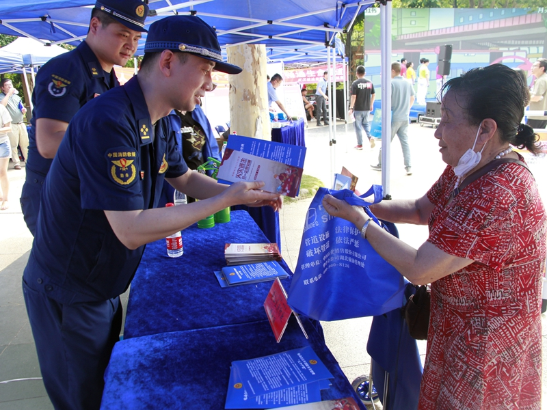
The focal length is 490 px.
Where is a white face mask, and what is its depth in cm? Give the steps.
Pixel: (469, 158)
Edge pixels: (459, 175), (482, 121)
Span in pixels = sqrt((482 - 459)^2 + (175 - 121)^2) = 59 px
Actual span ≈ 15.2 cm
Depth = focal length * actual span / span in pixels = 490 * 15.2 / 59 = 126.2 cm
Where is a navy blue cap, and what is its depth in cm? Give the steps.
Pixel: (187, 39)
Edge pixels: (150, 26), (242, 70)
Span in pixels = sqrt((242 - 150)^2 + (70 - 26)^2) = 102 px
Actual span ≈ 28.3 cm
Depth = focal length * actual span / span in pixels = 490 * 28.3 / 102 = 136.0 cm
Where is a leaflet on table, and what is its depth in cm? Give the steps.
Pixel: (280, 371)
Edge pixels: (236, 375), (324, 365)
Span in pixels = sqrt((324 - 236)^2 + (375 - 365)^2) = 89 px
Actual span ≈ 21.5 cm
Depth = focal length * actual span / span in pixels = 490 * 21.5 / 89 = 118.4 cm
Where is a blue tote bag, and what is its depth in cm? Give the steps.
Pixel: (342, 266)
Edge pixels: (325, 188), (353, 316)
Span in pixels = sqrt((353 - 325)^2 + (316 - 188)^2) = 131 px
Actual span ≈ 36.1 cm
Depth = focal length * actual span / span in pixels = 490 * 36.1 / 131 = 135.0 cm
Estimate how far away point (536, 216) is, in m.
1.211
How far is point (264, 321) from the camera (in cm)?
145.1
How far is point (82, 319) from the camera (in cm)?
144.8
